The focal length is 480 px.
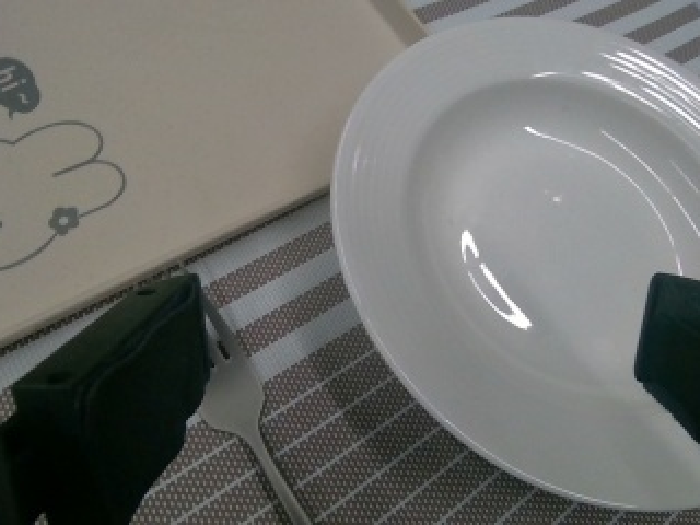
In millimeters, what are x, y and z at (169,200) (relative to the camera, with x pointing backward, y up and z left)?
(-202, 26, 75)

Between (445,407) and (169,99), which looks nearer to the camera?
(445,407)

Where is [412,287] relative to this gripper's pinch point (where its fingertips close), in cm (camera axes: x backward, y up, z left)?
(-5.9, -0.3, -0.7)

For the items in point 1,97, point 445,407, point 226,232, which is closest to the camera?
point 445,407

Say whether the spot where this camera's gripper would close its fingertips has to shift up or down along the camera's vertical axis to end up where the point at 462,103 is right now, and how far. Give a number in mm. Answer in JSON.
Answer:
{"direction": "up", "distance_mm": 77}

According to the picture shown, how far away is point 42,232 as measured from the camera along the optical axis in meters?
0.191

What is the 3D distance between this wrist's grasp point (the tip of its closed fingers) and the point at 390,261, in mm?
61

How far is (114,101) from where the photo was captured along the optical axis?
0.218 m

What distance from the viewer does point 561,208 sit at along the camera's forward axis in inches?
8.51

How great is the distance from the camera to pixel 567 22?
0.225m

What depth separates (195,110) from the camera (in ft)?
0.725

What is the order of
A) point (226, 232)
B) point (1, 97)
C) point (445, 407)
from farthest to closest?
point (1, 97)
point (226, 232)
point (445, 407)

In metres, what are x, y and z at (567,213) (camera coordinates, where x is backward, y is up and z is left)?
(-0.216, 0.023, -0.102)

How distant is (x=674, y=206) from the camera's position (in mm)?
215

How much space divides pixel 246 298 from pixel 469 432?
0.321 feet

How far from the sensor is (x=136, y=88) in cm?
22.2

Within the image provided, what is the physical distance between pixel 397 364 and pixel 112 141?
6.12 inches

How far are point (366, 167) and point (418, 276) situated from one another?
0.047 metres

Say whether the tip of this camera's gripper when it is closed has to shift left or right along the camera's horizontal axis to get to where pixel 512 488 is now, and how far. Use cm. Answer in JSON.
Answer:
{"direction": "right", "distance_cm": 4.4}

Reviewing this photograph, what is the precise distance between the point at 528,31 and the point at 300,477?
8.62 inches

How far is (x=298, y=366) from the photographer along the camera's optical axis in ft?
0.598

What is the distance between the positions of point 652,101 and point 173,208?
0.226 m

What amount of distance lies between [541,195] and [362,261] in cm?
10.4

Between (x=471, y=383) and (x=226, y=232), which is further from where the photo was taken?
(x=226, y=232)

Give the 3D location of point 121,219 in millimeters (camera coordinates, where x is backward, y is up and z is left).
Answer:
(-196, 17, 92)

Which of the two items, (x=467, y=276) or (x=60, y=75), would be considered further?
(x=60, y=75)

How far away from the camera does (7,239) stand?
0.617 feet
